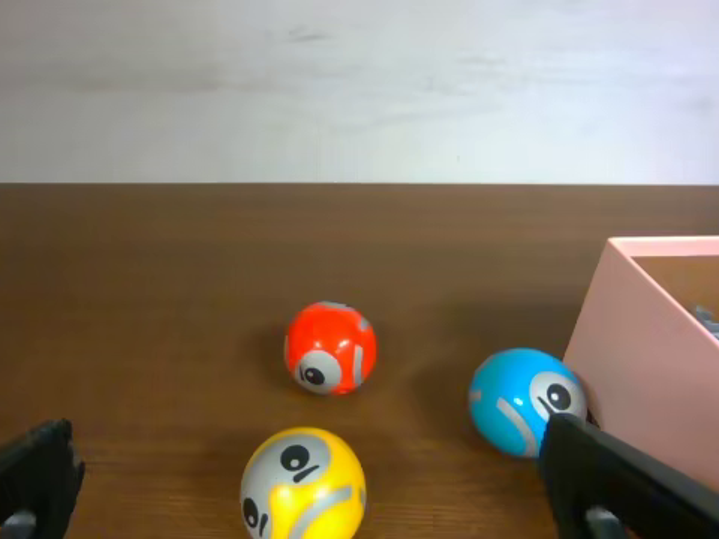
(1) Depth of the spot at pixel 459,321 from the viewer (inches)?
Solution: 15.4 inches.
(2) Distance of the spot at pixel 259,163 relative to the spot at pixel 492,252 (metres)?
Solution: 0.302 metres.
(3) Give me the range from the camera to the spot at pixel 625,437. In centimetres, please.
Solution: 27.6 centimetres.
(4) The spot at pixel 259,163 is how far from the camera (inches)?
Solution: 23.7 inches.
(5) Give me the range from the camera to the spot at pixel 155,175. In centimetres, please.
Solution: 60.4 centimetres.
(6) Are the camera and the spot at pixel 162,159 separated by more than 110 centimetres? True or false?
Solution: False.
